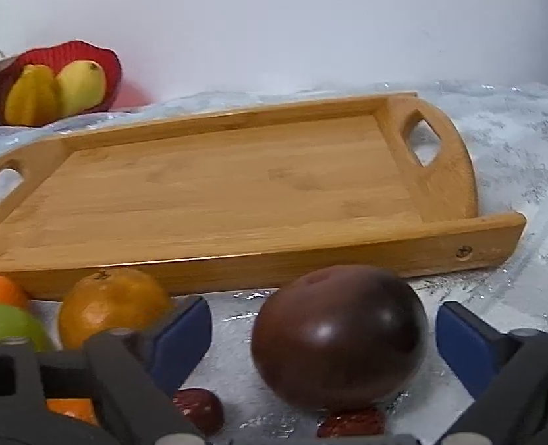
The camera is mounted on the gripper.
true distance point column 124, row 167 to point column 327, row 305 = 0.29 m
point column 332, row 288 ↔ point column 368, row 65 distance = 0.65 m
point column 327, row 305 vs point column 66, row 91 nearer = point column 327, row 305
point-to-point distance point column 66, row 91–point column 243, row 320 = 0.52 m
